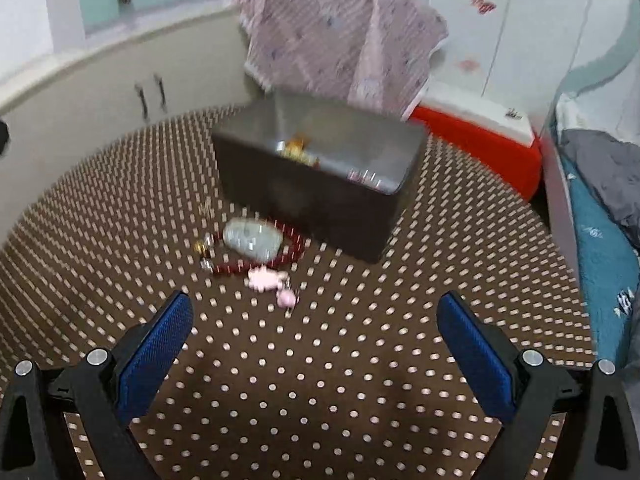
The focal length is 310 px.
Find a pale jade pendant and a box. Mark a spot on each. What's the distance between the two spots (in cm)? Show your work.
Pale jade pendant: at (252, 237), depth ≈ 21.5 cm
Box: at (348, 200), depth ≈ 18.5 cm
Offset in the image plane ≈ 7.0 cm
Depth offset = 21.5 − 18.5 = 3.0 cm
Distance = √(offset in the image plane² + depth offset²) = √(7.0² + 3.0²) = 7.6 cm
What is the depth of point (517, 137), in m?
1.09
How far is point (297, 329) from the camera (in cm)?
17.7
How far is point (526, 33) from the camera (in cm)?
100.4
